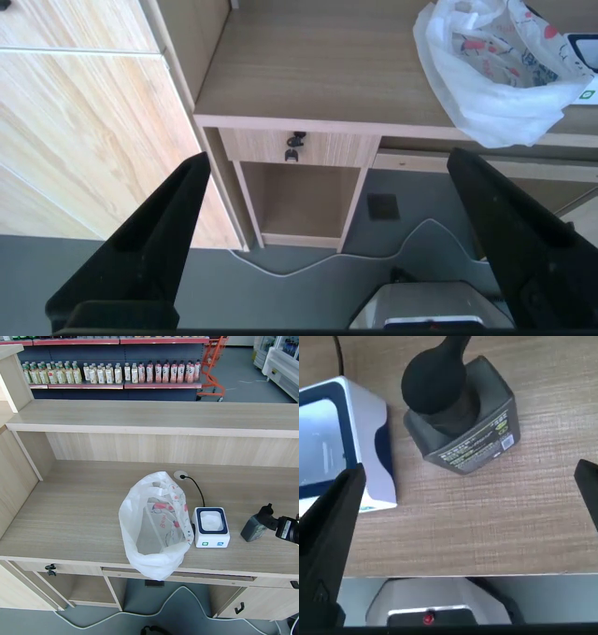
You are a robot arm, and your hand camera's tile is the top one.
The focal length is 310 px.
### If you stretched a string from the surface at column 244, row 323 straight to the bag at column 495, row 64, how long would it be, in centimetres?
95.1 centimetres

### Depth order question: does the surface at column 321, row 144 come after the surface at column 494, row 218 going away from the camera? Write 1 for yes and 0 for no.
1

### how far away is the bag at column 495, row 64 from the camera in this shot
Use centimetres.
54.5 centimetres

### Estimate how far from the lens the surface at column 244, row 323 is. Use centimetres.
96.2 centimetres

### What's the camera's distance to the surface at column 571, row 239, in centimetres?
7.9 centimetres

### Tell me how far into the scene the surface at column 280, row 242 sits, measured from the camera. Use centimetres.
105.3 centimetres

